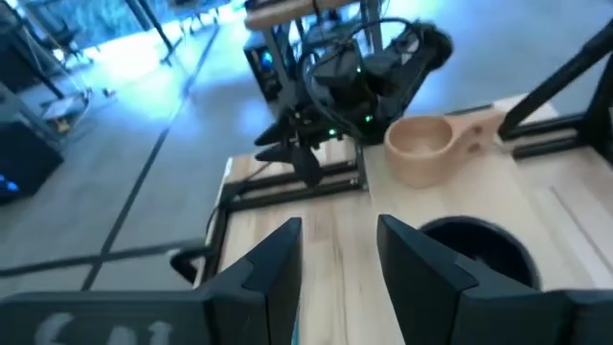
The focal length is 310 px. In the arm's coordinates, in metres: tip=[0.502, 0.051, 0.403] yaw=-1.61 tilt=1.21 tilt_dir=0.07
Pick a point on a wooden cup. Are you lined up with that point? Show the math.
Wooden cup: pixel (433, 143)
Going straight down, the gripper lands: below the image
Error right in the image ≈ 0.113 m
Error up in the image ≈ 0.303 m
Image right, in the arm's axes = (cos(yaw), sin(yaw)) = (cos(-1.61), sin(-1.61)) = (-0.039, -0.999)
Image up, in the arm's axes = (-sin(yaw), cos(yaw)) = (0.999, -0.039)
Move = error right × image right + error up × image up = 0.113 × (-0.039, -0.999) + 0.303 × (0.999, -0.039) = (0.298, -0.125) m
Target = tip + move = (0.502, 0.051) + (0.298, -0.125) = (0.800, -0.074) m
Length of the move = √(0.298² + (-0.125)²) = 0.323 m
Lined up (within 0.02 m)? 0.323 ≥ 0.02, so no
